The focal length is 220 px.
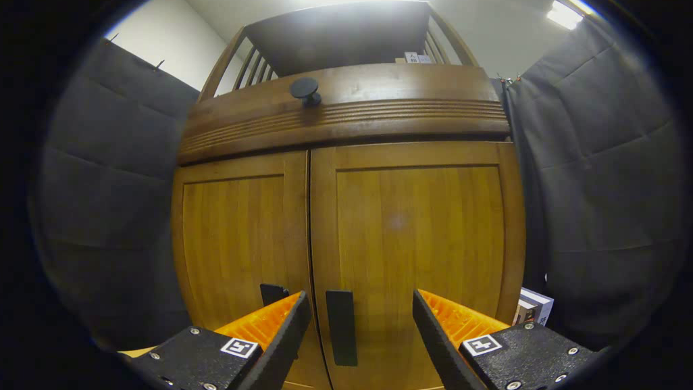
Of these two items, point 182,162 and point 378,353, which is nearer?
point 378,353

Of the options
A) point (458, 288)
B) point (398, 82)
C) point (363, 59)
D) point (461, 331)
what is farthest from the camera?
point (363, 59)

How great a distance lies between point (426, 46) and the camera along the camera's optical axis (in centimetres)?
50.1

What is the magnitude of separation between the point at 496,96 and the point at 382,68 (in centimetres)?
17.9

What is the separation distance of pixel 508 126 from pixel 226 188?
405mm

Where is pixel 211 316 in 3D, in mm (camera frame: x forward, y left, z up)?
(260, 238, -234)

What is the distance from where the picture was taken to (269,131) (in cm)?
27.6

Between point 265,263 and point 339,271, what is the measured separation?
99 mm

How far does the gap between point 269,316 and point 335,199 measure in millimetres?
165

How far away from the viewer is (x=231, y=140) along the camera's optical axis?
0.287 m

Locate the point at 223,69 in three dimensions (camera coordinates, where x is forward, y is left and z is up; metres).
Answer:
(0.386, 0.311, 0.349)

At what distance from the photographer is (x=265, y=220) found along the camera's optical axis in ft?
0.854

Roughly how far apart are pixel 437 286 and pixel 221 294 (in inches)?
12.08

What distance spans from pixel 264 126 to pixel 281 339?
289 mm

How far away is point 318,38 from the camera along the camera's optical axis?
20.30 inches

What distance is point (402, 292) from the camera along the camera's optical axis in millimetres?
220

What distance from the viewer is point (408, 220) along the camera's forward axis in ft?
0.757

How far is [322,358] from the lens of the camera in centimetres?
23.1

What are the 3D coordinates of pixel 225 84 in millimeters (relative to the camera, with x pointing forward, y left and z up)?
(1025, 769, 776)

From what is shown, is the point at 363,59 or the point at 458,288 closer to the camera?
the point at 458,288

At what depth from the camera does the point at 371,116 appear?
255 mm

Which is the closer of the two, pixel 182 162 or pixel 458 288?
pixel 458 288

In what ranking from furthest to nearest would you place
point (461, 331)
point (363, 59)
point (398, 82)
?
1. point (363, 59)
2. point (398, 82)
3. point (461, 331)
